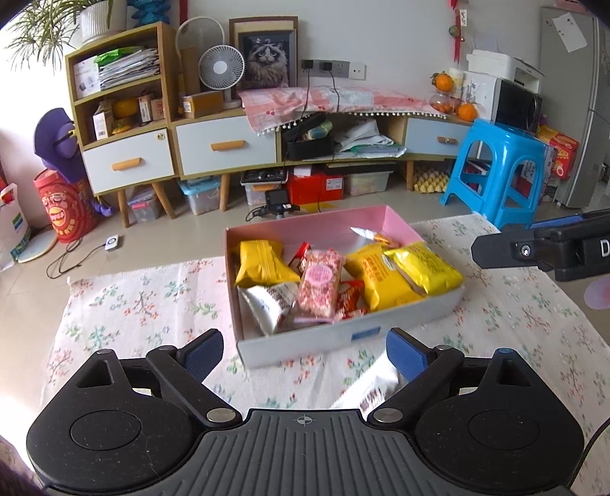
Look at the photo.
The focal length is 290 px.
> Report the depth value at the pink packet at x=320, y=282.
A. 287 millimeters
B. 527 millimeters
A
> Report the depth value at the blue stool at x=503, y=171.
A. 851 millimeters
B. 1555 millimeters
A
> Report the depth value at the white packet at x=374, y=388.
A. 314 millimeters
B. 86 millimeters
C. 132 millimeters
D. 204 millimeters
D
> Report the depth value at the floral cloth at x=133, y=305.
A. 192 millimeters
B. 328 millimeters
B
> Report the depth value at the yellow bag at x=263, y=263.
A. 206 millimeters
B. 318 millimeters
B
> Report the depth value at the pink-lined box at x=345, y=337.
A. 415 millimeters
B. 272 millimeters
B
